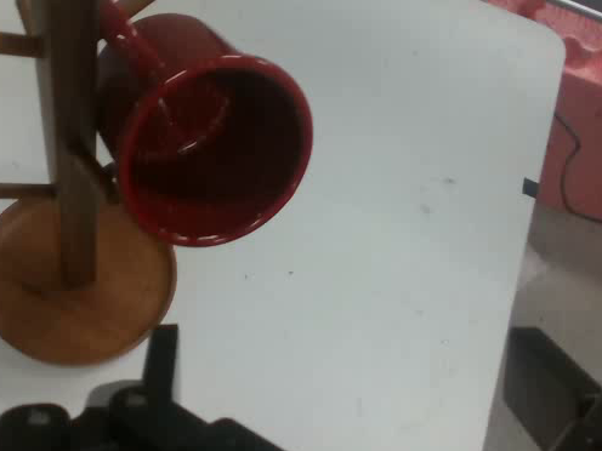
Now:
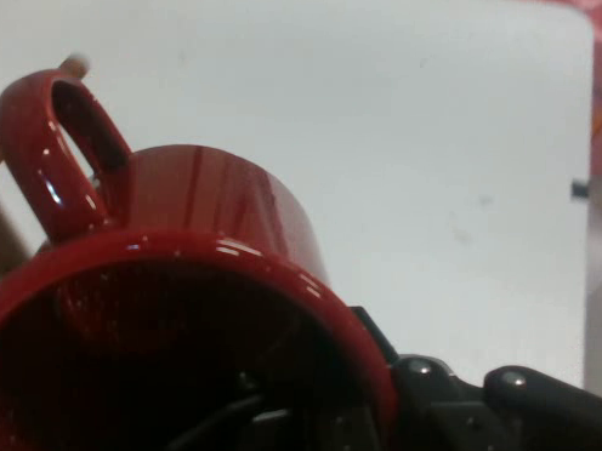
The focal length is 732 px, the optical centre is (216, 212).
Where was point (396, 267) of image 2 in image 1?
[363, 225]
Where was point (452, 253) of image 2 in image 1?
[413, 222]
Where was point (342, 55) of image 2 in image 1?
[345, 30]
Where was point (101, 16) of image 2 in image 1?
out of view
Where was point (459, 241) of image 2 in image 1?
[421, 213]
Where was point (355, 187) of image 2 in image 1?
[338, 149]
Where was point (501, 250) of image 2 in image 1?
[455, 227]
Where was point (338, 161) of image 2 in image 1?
[327, 124]
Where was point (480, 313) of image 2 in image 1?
[428, 276]
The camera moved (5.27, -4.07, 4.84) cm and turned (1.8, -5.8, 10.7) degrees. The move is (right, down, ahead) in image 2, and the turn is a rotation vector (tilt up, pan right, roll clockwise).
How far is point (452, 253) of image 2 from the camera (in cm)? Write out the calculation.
Same point in image 1: (413, 222)
Lens distortion: small
Without the rotation = (413, 222) rotated by (-1.8, 5.8, -10.7) degrees = (495, 201)
Shift in y = 201 - 253 = -52 px
Pixels from centre = 201 - 212 = -11 px
Depth = (focal length * move down - pixels from centre * move ahead) / shift = (732 * (-4.07) - (-11) * 4.84) / (-52) = (-2979.24 - (-53.24)) / (-52) = -2926 / (-52) = 56.3 cm
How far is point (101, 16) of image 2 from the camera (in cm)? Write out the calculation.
Same point in image 1: out of view, so can't triangulate
Depth by eye ~ 71.4 cm
